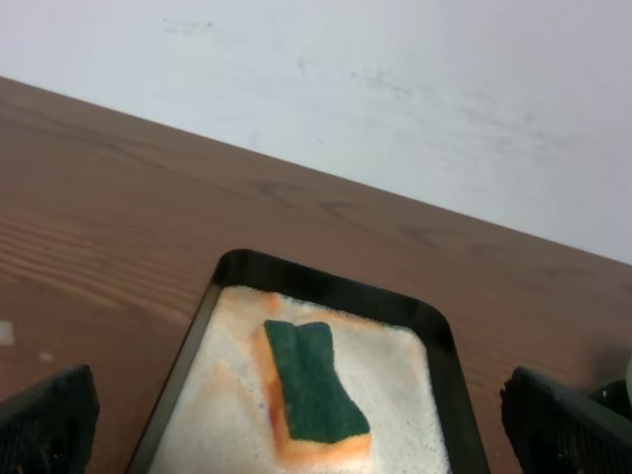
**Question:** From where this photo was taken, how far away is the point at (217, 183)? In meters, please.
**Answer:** It's about 0.495 metres away.

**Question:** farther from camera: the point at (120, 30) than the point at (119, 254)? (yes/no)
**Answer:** Yes

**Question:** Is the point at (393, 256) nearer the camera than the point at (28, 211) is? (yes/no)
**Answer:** No

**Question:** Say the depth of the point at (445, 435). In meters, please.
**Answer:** 0.295 metres or so.

